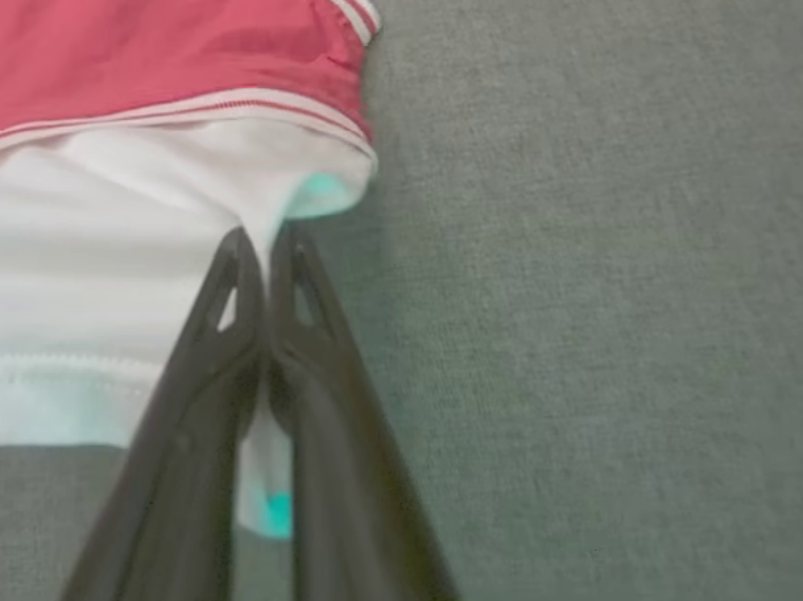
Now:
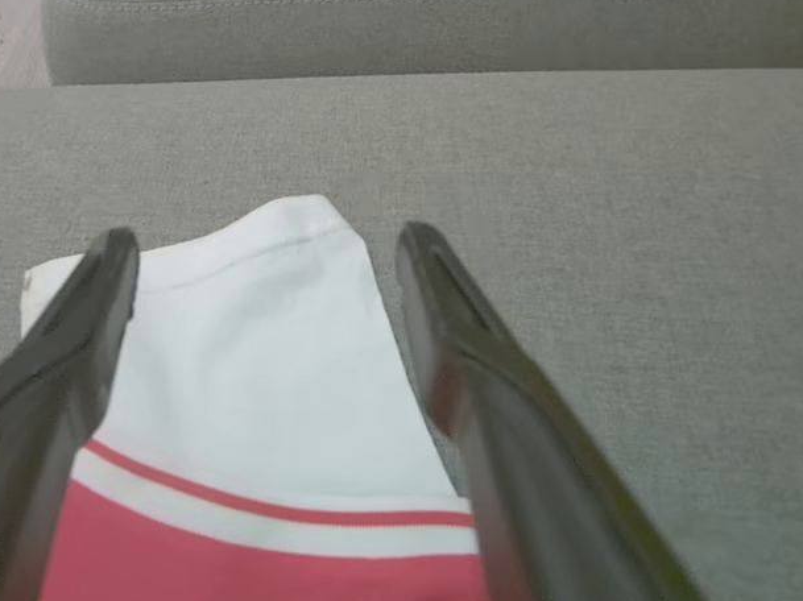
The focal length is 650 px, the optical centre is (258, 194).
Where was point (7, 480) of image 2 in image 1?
on the gripper
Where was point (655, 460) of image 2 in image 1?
out of view
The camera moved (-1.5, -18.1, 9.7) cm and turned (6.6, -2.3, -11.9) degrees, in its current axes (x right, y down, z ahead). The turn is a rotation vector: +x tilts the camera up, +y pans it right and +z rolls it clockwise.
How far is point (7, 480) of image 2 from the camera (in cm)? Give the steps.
In image 1: it moves with the camera, so can't triangulate
Estimated depth ≈ 6.5 cm
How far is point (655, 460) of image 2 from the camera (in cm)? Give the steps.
In image 1: out of view, so can't triangulate
Estimated depth ≈ 18.7 cm
